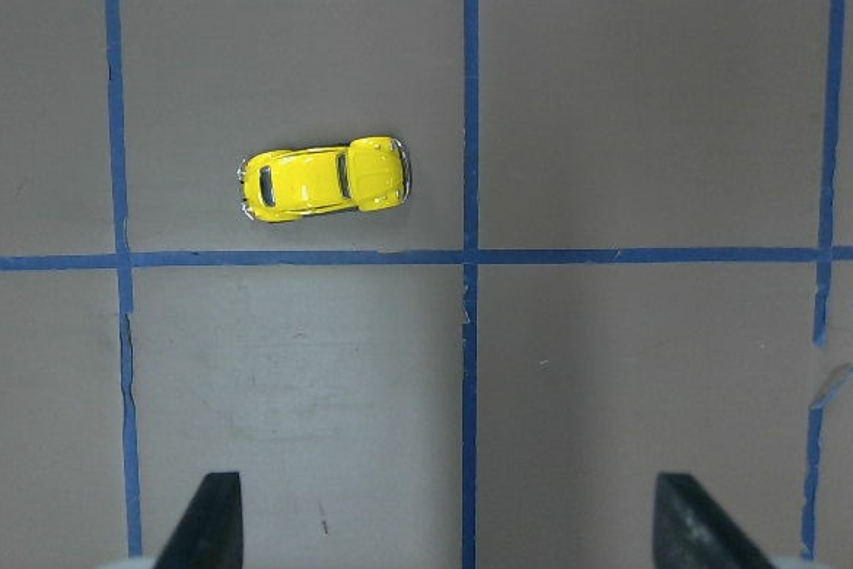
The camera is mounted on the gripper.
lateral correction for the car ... Left
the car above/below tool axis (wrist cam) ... Up 7.2 centimeters
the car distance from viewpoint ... 43.3 centimeters
